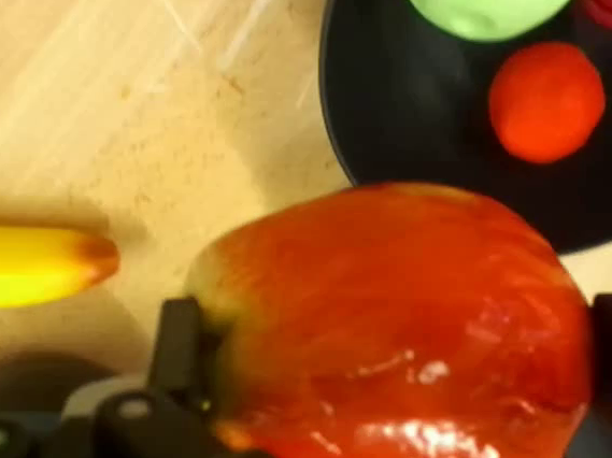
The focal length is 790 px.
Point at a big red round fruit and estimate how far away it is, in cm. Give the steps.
Pixel: (425, 275)
Opposite edges: (230, 364), (590, 337)
Apparent size = √((590 − 230)² + (364 − 337)²) = 361 px
Physical size ≈ 6.5 cm
Depth = focal length × physical size / apparent size = 790 × 6.5 / 361 = 14.2 cm
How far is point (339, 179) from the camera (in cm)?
36.1
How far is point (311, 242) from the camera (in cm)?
14.4
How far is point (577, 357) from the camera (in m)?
0.141
